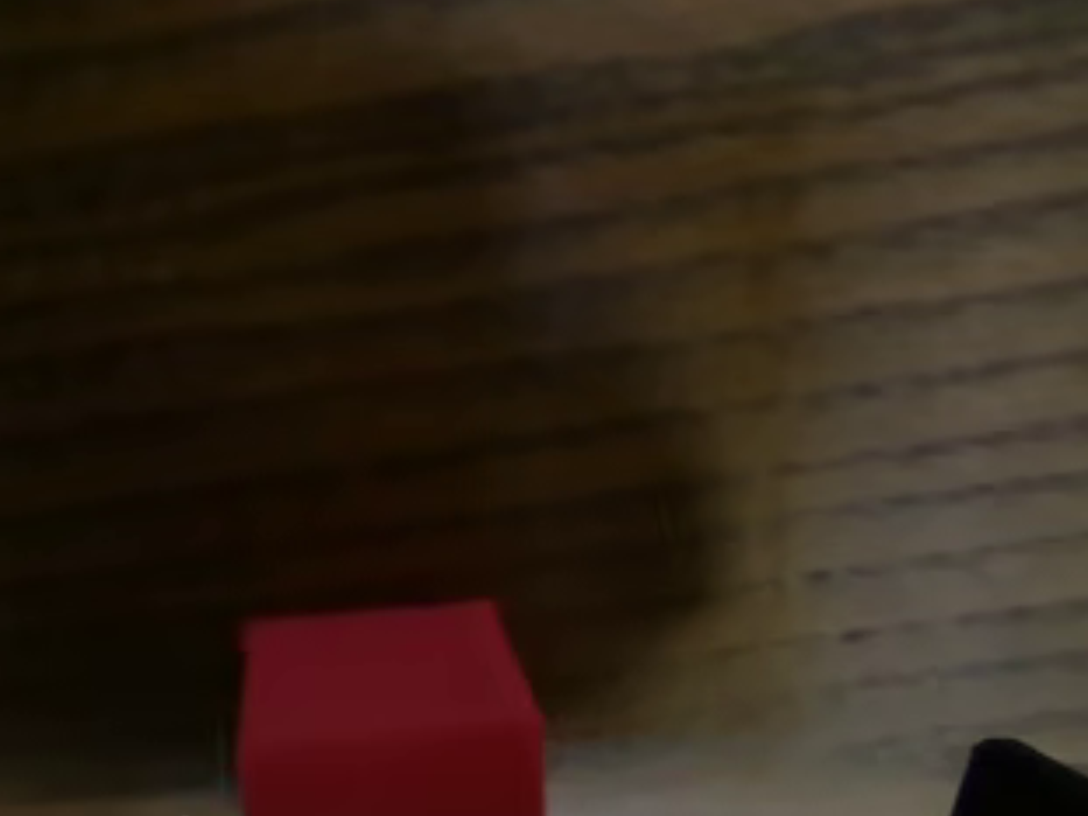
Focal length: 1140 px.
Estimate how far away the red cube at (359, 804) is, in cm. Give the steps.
Physical size ≈ 2.5 cm
Edges: (242, 815), (542, 789)
Size in pixels = √((542 − 242)² + (815 − 789)²) = 301 px
Distance = focal length × physical size / size in pixels = 1140 × 2.5 / 301 = 9.5 cm
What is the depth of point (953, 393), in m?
0.12
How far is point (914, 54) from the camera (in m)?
0.12
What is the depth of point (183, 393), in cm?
11.2
